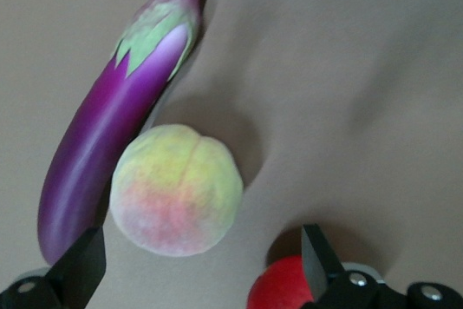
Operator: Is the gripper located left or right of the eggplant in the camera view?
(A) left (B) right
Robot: B
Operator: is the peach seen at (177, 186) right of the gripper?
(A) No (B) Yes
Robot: A
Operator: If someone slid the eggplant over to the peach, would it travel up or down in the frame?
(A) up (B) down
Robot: B
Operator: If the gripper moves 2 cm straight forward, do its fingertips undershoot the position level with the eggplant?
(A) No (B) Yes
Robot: B
